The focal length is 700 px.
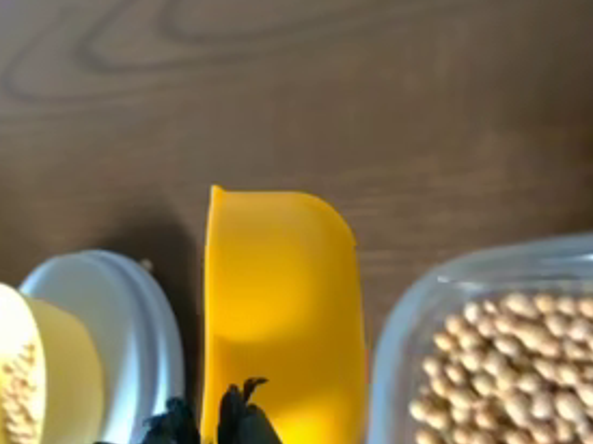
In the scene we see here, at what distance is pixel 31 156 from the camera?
1.694 feet

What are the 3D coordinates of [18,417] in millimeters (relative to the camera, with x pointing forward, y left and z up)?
(382, 159, -112)

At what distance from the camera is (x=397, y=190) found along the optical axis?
1.053 ft

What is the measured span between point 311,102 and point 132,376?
166 mm

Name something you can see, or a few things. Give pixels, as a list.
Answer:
- clear container (402, 393)
- scoop (283, 317)

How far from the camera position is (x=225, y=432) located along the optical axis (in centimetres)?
8.8

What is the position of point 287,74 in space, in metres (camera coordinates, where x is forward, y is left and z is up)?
(0.375, 0.006, 0.079)

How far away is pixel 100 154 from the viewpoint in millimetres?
463

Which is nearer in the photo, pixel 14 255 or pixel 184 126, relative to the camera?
pixel 184 126

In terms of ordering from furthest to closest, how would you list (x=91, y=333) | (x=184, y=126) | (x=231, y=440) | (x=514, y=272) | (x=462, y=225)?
1. (x=184, y=126)
2. (x=91, y=333)
3. (x=462, y=225)
4. (x=514, y=272)
5. (x=231, y=440)

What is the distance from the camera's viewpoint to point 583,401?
21.6 centimetres

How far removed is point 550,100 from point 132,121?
0.260 meters

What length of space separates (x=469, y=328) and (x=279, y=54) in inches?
8.17

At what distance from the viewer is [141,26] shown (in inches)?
18.30

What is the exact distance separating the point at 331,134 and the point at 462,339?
0.494 feet

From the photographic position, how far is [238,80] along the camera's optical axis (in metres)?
0.396

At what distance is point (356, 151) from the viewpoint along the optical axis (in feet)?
1.111

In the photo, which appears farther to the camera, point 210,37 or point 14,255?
point 14,255
